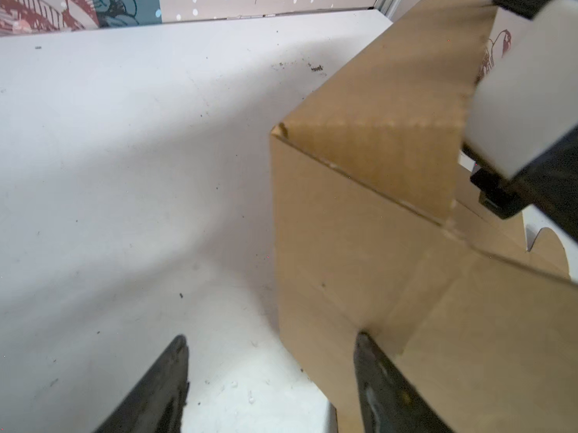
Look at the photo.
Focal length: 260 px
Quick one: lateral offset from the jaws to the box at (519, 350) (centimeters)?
6.4cm right.
